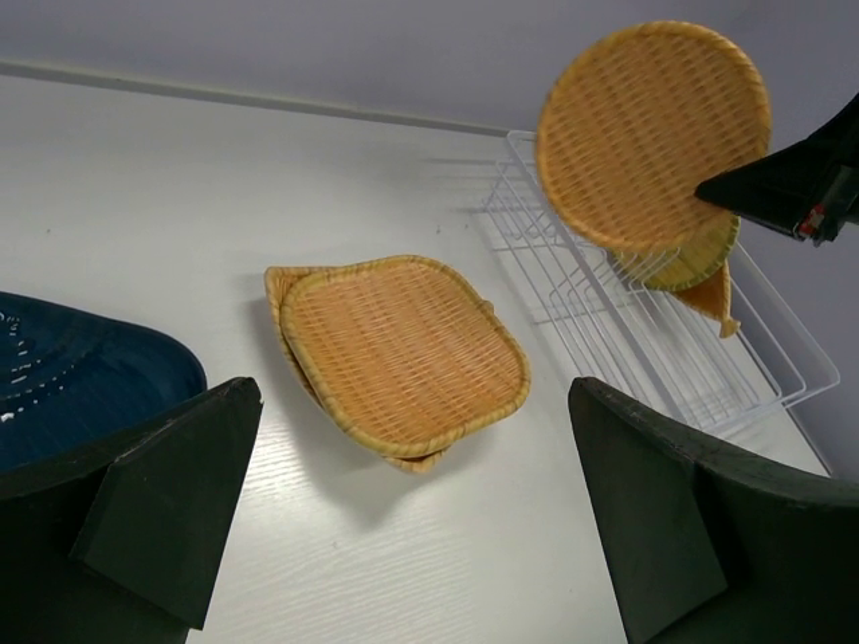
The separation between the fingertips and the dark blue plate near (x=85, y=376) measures 33 cm.
